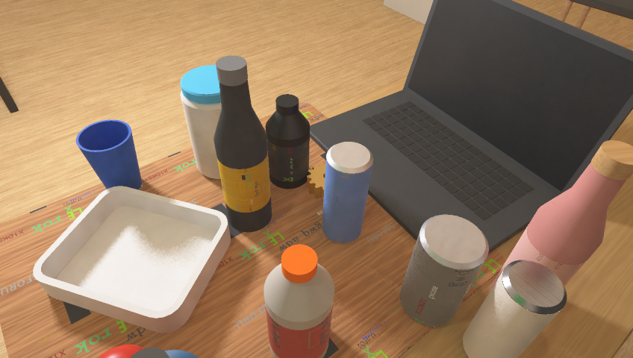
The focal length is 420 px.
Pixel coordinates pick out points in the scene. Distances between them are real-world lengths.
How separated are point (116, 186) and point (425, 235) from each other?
1.329 feet

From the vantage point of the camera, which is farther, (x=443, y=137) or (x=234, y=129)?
(x=443, y=137)

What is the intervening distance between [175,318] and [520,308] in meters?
0.335

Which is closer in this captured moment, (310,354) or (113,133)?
(310,354)

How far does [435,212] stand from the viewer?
56.9 cm

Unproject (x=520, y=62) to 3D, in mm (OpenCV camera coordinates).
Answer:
(293, -168, 597)

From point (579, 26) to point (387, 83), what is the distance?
3.262 feet

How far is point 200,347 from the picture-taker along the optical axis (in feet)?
1.443

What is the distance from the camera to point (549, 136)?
589 mm

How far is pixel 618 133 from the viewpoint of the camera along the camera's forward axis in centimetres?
73.6

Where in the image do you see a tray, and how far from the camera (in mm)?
[136,258], 513 mm

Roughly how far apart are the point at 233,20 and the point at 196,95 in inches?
83.88

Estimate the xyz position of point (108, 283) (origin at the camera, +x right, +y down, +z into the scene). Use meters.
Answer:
(-0.244, 0.122, 0.488)

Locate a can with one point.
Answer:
(345,191)

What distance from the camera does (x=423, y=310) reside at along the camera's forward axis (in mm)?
444

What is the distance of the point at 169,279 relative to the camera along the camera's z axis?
0.494 meters

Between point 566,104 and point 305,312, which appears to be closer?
point 305,312

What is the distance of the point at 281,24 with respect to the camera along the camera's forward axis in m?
2.425

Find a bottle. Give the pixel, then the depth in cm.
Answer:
[575, 215], 36.9 cm

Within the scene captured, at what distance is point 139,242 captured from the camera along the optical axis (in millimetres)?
530
